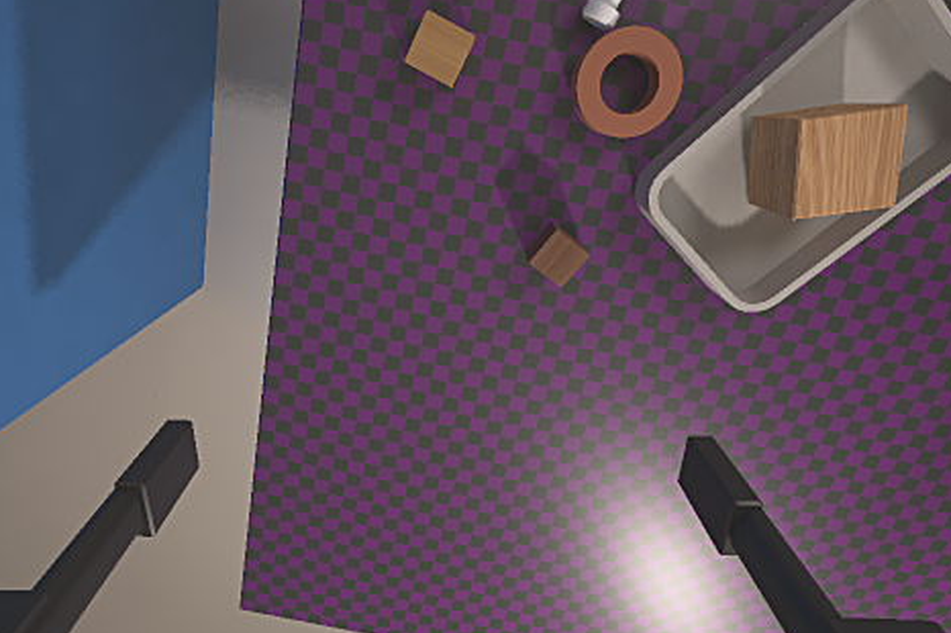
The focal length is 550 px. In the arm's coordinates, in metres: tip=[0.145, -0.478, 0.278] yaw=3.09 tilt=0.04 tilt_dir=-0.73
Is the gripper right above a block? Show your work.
Block: pixel (439, 47)
Going straight down, the gripper lands at: (457, 224)
Offset right in the image ≈ -0.012 m
Offset up in the image ≈ 0.100 m
Image right, in the arm's axes = (cos(yaw), sin(yaw)) = (cos(3.09), sin(3.09)) = (-0.999, 0.052)
Image up, in the arm's axes = (-sin(yaw), cos(yaw)) = (-0.052, -0.999)
Move = offset right × image right + offset up × image up = -0.012 × (-0.999, 0.052) + 0.100 × (-0.052, -0.999) = (0.007, -0.101) m
Target = tip + move = (0.145, -0.478) + (0.007, -0.101) = (0.152, -0.579) m
Distance to move = √(0.007² + (-0.101)²) = 0.101 m
Lined up (within 0.02 m)? 0.101 ≥ 0.02, so no
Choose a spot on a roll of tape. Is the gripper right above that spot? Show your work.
Roll of tape: pixel (658, 88)
Going straight down, the gripper lands at: (457, 224)
Offset right in the image ≈ 0.106 m
Offset up in the image ≈ 0.083 m
Image right, in the arm's axes = (cos(yaw), sin(yaw)) = (cos(3.09), sin(3.09)) = (-0.999, 0.052)
Image up, in the arm's axes = (-sin(yaw), cos(yaw)) = (-0.052, -0.999)
Move = offset right × image right + offset up × image up = 0.106 × (-0.999, 0.052) + 0.083 × (-0.052, -0.999) = (-0.110, -0.077) m
Target = tip + move = (0.145, -0.478) + (-0.110, -0.077) = (0.035, -0.555) m
Distance to move = √((-0.110)² + (-0.077)²) = 0.134 m
Lined up (within 0.02 m)? 0.134 ≥ 0.02, so no
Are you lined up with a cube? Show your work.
Cube: pixel (556, 254)
Going straight down, the gripper lands at: (457, 224)
Offset right in the image ≈ 0.059 m
Offset up in the image ≈ -0.010 m
Image right, in the arm's axes = (cos(yaw), sin(yaw)) = (cos(3.09), sin(3.09)) = (-0.999, 0.052)
Image up, in the arm's axes = (-sin(yaw), cos(yaw)) = (-0.052, -0.999)
Move = offset right × image right + offset up × image up = 0.059 × (-0.999, 0.052) + (-0.010) × (-0.052, -0.999) = (-0.058, 0.013) m
Target = tip + move = (0.145, -0.478) + (-0.058, 0.013) = (0.087, -0.465) m
Distance to move = √((-0.058)² + 0.013²) = 0.059 m
Lined up (within 0.02 m)? 0.059 ≥ 0.02, so no
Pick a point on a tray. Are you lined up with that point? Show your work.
Tray: pixel (843, 70)
Going straight down, the gripper lands at: (457, 224)
Offset right in the image ≈ 0.211 m
Offset up in the image ≈ 0.095 m
Image right, in the arm's axes = (cos(yaw), sin(yaw)) = (cos(3.09), sin(3.09)) = (-0.999, 0.052)
Image up, in the arm's axes = (-sin(yaw), cos(yaw)) = (-0.052, -0.999)
Move = offset right × image right + offset up × image up = 0.211 × (-0.999, 0.052) + 0.095 × (-0.052, -0.999) = (-0.216, -0.084) m
Target = tip + move = (0.145, -0.478) + (-0.216, -0.084) = (-0.071, -0.562) m
Distance to move = √((-0.216)² + (-0.084)²) = 0.232 m
Lined up (within 0.02 m)? 0.232 ≥ 0.02, so no
